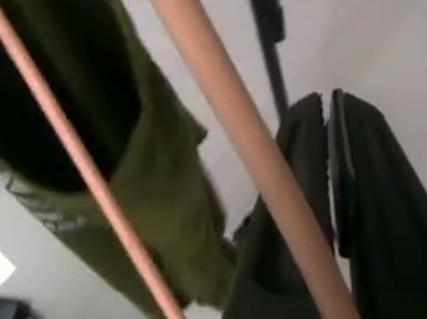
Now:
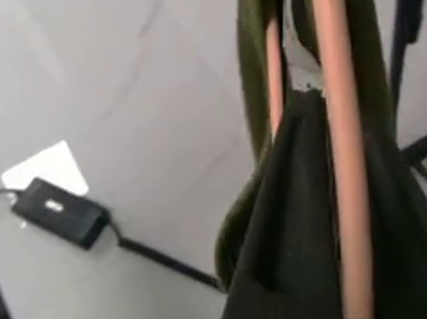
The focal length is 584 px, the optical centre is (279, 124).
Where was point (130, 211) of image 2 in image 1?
[52, 295]
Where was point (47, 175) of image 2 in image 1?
out of view
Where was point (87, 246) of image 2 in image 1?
out of view
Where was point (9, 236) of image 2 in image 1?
out of view
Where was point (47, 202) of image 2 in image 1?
out of view
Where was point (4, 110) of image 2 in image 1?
out of view
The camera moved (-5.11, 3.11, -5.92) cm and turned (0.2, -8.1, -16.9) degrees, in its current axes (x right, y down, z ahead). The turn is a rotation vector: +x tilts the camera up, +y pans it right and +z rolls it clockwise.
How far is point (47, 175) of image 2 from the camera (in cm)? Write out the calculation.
Same point in image 1: out of view, so can't triangulate
Depth by eye ≈ 138.5 cm
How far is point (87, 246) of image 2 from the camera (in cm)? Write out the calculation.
Same point in image 1: out of view, so can't triangulate
Depth by eye ≈ 127.4 cm
